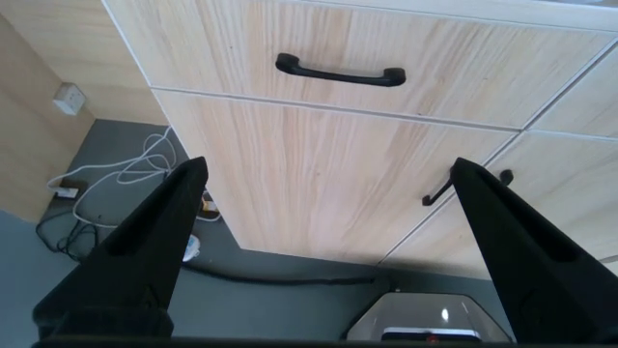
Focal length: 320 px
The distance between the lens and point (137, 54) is 33.8 cm.
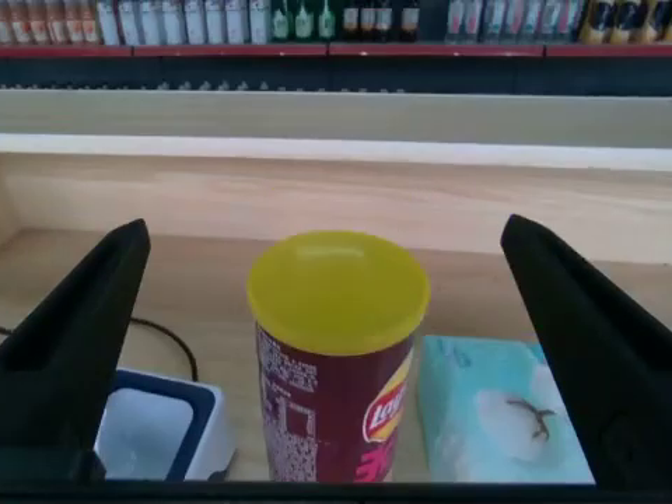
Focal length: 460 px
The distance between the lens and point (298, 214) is 54.6 cm.
